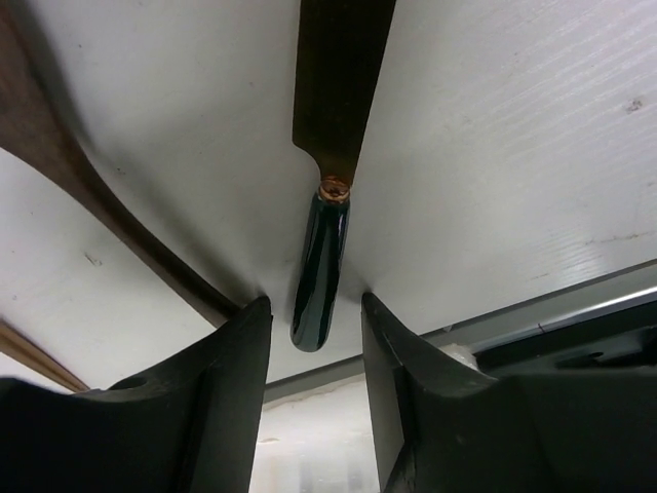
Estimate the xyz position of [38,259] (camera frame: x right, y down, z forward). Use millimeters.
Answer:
(-90, 3, 124)

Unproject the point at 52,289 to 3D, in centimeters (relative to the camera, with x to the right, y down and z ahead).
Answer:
(-9.5, 1.4, 13.7)

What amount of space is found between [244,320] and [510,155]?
82mm

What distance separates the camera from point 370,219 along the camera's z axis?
0.380ft

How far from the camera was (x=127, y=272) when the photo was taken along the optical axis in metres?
0.132

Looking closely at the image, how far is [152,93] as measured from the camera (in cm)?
8.2

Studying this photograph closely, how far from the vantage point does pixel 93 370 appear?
7.62 inches

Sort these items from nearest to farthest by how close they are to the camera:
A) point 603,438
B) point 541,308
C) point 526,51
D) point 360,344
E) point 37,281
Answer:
1. point 603,438
2. point 526,51
3. point 37,281
4. point 541,308
5. point 360,344

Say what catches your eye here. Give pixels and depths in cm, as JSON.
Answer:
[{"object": "copper knife", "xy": [318, 269], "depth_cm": 12.5}, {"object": "dark spoon handle", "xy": [98, 200], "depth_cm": 9.8}]

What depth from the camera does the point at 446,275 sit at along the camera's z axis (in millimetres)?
141

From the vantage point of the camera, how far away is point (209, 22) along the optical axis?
7.2cm

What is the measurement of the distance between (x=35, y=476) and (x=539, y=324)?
0.581ft

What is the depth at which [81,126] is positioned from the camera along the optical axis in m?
0.088

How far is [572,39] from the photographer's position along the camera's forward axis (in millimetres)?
77

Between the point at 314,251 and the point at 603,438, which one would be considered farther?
the point at 314,251

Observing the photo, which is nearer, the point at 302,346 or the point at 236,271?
the point at 236,271

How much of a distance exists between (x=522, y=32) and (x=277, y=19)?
46mm

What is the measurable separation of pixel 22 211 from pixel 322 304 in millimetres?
91
